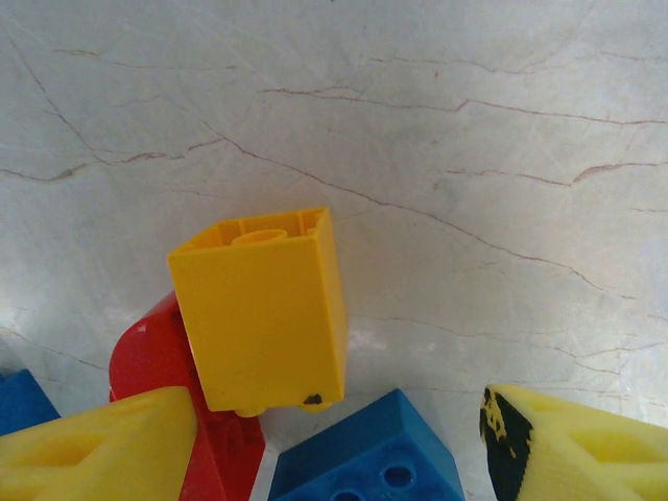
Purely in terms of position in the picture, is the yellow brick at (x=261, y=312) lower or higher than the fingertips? higher
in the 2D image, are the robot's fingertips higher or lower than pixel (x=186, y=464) higher
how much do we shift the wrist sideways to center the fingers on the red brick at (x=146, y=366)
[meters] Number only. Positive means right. -0.04
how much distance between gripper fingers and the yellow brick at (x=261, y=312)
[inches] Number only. 1
